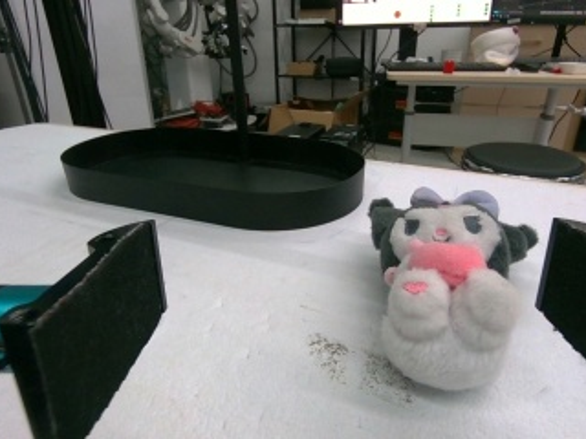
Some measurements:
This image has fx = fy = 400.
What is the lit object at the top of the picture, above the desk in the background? A computer monitor
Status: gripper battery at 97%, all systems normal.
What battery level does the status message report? 97%
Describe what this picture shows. A plush toy and a black tray sit on a white table between dark gripper fingers, with a cluttered workspace behind them.
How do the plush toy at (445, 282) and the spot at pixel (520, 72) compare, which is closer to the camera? the plush toy at (445, 282)
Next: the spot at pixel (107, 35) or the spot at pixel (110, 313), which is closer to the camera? the spot at pixel (110, 313)
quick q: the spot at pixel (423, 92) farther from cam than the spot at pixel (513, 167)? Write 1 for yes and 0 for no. 1
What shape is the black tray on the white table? A long oval with rounded ends
